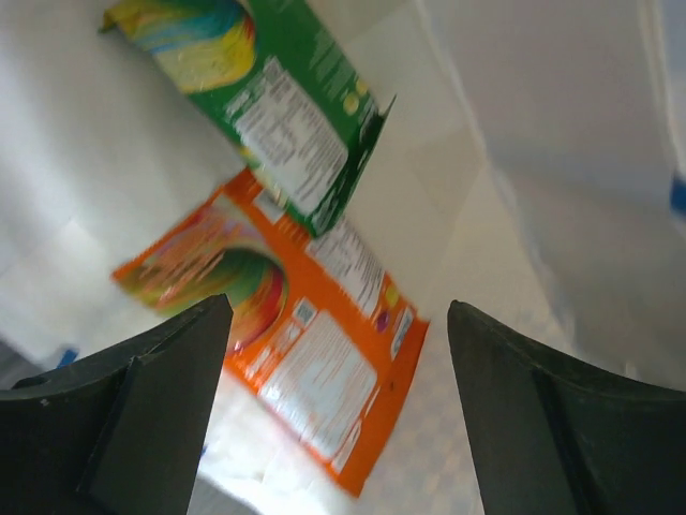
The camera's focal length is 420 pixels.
> Should an alarm that triggers when the green snack pouch at (261, 67) is left of the gripper in the camera view stay silent?
a) yes
b) no
b)
> If your eyes travel down the frame, which of the green snack pouch at (261, 67) or the bagged orange pouch at (327, 338) is the final one they meet?
a) the green snack pouch
b) the bagged orange pouch
b)
